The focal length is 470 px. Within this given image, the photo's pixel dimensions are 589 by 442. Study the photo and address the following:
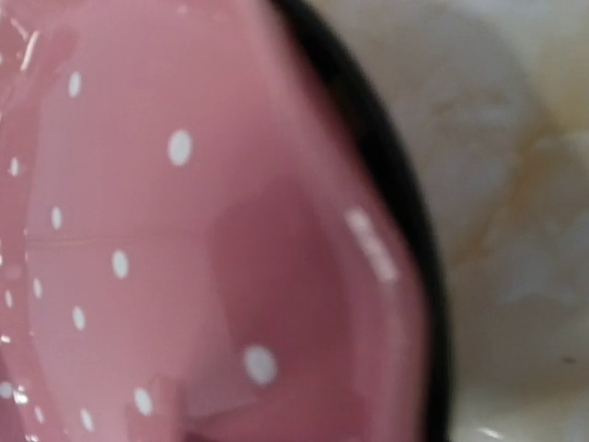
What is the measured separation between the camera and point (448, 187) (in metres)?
0.110

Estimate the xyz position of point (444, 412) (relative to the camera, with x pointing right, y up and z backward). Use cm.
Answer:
(4.0, -5.0, -11.4)

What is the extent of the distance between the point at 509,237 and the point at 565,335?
0.027 metres

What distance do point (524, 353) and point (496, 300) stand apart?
0.015 m

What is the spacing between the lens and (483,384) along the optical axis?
10.9cm

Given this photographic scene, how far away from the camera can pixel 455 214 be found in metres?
0.110

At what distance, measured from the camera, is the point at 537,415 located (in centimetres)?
10.2

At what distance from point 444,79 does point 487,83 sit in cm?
1.1

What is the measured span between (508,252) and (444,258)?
0.61 inches

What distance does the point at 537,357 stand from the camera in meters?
0.102

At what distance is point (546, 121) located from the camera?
0.097 m

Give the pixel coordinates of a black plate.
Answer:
(396, 184)

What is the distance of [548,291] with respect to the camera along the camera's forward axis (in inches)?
3.93

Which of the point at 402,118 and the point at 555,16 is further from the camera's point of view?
the point at 402,118

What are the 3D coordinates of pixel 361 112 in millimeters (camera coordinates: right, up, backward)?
(18, 27, -114)

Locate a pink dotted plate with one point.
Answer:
[184,231]

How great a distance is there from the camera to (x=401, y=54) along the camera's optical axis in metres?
0.113
